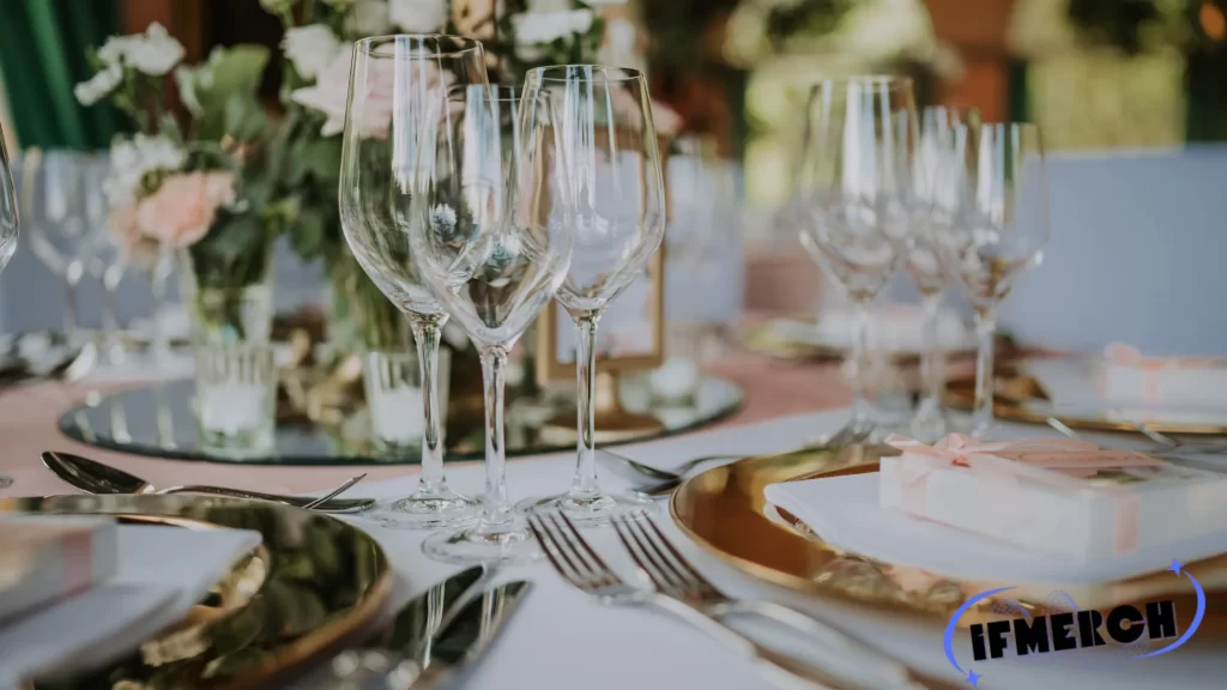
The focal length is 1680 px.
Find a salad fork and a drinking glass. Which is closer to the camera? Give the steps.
Salad fork: at (630, 594), depth ≈ 70.2 cm
Drinking glass: at (385, 230), depth ≈ 83.4 cm
Depths: 70.2 < 83.4
Closer to the camera: salad fork
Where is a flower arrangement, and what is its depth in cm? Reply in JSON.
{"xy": [188, 163], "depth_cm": 115.2}
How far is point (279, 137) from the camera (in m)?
1.158
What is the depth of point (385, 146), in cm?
81.2
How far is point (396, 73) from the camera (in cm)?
81.2
